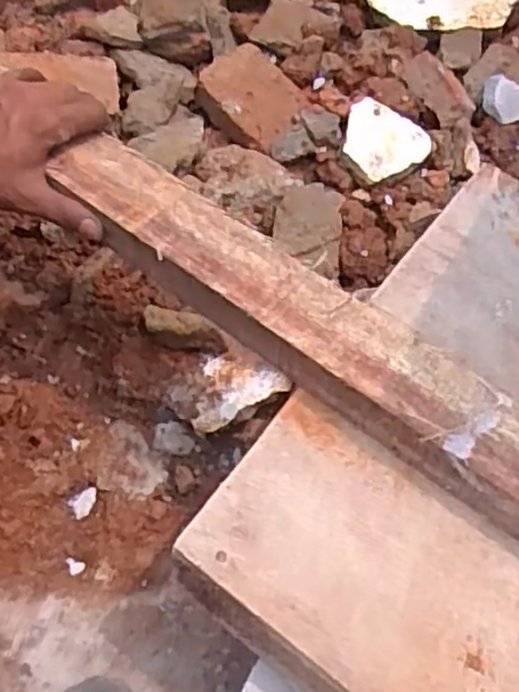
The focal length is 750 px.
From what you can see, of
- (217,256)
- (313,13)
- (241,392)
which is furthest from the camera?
(313,13)

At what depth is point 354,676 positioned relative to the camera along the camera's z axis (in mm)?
417

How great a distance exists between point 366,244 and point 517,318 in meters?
0.185

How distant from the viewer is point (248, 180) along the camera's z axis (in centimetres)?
74.0

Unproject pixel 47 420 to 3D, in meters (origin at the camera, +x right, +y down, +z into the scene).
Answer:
(-0.193, 0.067, 0.694)

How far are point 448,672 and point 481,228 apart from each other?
0.323m

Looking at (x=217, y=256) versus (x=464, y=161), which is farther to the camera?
(x=464, y=161)

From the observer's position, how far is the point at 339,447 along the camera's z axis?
49.2 cm

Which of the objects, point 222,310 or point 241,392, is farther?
point 241,392

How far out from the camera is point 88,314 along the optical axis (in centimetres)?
70.3

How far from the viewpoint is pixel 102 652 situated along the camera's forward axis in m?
0.590

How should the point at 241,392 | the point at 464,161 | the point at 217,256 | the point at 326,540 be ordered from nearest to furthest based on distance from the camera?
1. the point at 326,540
2. the point at 217,256
3. the point at 241,392
4. the point at 464,161

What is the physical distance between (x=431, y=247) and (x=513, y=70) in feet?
1.091

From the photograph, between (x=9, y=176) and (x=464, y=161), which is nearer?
(x=9, y=176)

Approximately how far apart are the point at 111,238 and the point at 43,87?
0.431 ft

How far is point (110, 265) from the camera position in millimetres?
713

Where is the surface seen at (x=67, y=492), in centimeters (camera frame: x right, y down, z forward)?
(-16.6, 12.6, 67.0)

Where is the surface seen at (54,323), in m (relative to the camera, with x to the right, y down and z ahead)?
(-0.196, -0.022, 0.720)

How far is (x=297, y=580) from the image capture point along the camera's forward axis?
44.5cm

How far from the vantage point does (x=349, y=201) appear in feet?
2.360

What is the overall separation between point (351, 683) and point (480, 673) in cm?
7.1

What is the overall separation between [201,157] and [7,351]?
0.888 feet

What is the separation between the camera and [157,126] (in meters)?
0.766
